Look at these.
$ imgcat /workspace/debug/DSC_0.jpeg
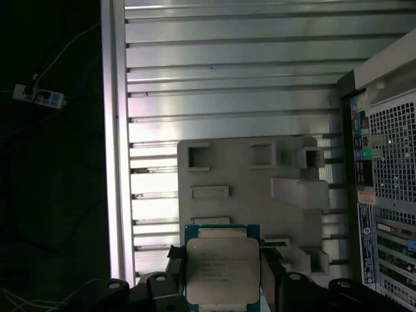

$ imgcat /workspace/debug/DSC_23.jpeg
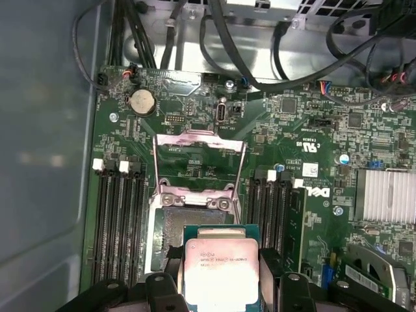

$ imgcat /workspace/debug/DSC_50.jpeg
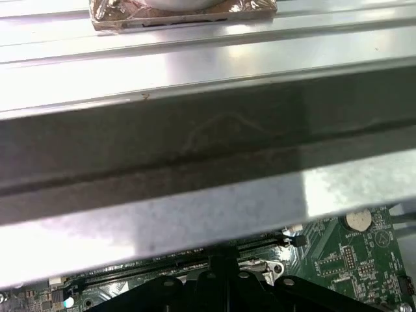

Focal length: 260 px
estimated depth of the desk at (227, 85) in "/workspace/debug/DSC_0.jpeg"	16.0 inches
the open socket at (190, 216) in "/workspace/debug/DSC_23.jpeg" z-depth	8.3 inches
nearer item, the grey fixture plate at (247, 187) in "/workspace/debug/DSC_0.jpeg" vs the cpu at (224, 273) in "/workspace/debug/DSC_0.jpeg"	the cpu
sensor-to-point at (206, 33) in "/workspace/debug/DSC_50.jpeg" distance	8.8 inches
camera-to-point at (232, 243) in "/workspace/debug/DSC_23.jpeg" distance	5.8 inches
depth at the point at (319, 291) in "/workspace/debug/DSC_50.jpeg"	3.5 inches
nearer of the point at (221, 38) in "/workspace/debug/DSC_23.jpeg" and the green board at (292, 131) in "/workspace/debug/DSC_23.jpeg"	the point at (221, 38) in "/workspace/debug/DSC_23.jpeg"
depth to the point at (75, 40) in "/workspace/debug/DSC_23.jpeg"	7.0 inches
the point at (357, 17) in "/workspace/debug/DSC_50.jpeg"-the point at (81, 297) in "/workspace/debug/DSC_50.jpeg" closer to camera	the point at (81, 297) in "/workspace/debug/DSC_50.jpeg"
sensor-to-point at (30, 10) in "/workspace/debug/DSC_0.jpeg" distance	48.6 inches
